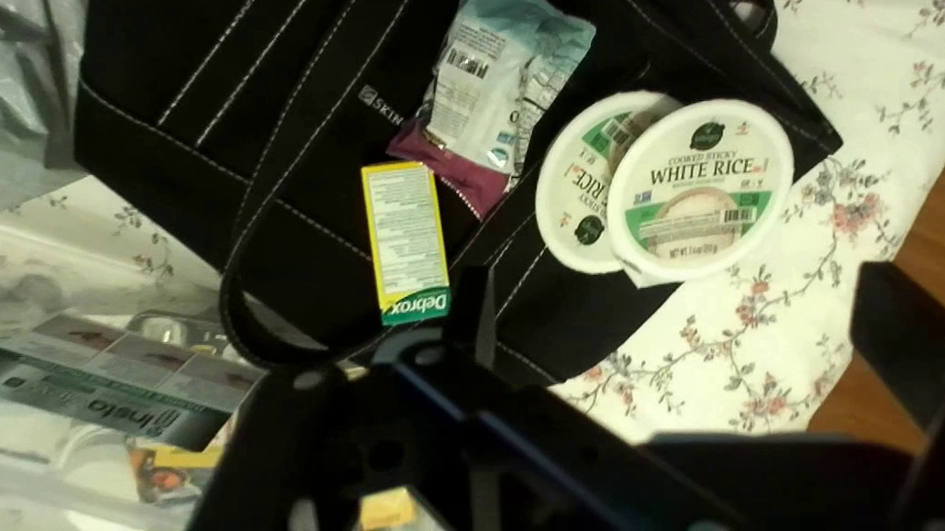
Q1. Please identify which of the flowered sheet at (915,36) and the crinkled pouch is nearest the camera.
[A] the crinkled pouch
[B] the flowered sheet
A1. [A] the crinkled pouch

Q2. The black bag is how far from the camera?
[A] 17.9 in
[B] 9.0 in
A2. [A] 17.9 in

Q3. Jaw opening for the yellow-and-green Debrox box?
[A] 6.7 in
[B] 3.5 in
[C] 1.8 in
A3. [C] 1.8 in

